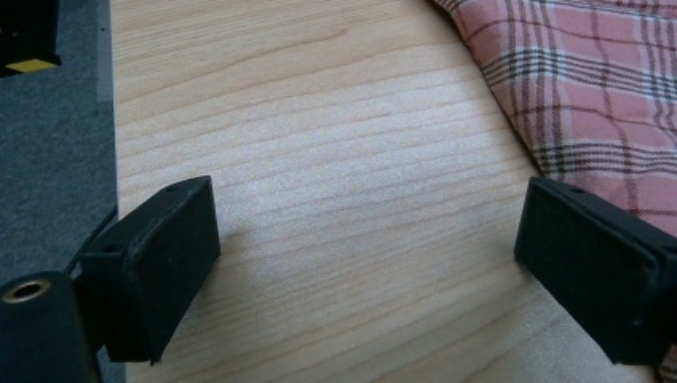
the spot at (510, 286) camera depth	0.095 meters.
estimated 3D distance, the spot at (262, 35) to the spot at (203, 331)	0.109 meters.
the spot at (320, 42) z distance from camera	0.135 meters.
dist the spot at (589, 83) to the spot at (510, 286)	0.067 meters.
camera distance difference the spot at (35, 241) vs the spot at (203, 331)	0.708 meters.
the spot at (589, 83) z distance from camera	0.106 meters.
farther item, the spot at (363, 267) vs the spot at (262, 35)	The spot at (262, 35).
